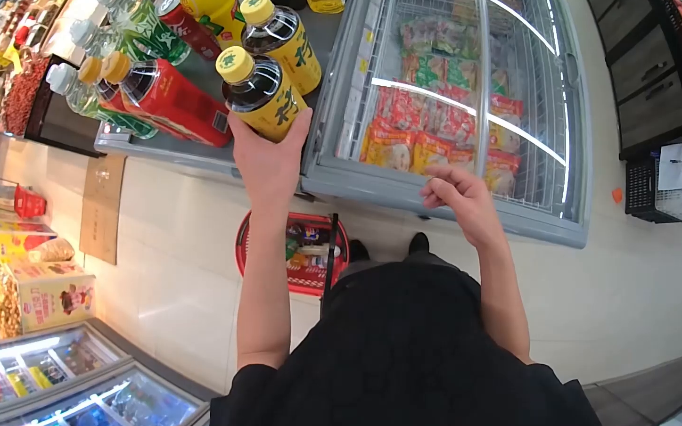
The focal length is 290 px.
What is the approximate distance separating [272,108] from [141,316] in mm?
2096

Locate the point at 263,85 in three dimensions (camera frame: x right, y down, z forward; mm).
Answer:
(-77, -127, 263)

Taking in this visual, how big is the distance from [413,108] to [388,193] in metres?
0.565

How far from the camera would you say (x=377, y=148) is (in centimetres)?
102.6

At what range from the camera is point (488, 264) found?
14.11 inches

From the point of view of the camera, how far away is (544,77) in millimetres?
785

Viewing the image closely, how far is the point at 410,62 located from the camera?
47.41 inches

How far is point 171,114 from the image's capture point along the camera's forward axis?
0.869 feet

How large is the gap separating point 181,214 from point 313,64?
1.765 m

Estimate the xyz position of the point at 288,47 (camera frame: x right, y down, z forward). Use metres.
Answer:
(-0.054, -0.170, 0.261)

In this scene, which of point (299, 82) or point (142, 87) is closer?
point (142, 87)

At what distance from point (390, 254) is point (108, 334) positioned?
7.016 feet

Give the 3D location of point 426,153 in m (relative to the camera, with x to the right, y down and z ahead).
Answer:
(0.315, -0.217, 1.018)

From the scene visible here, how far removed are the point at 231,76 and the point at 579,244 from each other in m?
0.886

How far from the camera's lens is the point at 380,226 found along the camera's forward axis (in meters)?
1.413

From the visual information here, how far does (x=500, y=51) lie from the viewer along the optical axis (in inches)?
46.64

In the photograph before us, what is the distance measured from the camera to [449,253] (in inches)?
55.46

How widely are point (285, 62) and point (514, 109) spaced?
1104 mm

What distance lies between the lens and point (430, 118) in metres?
1.090
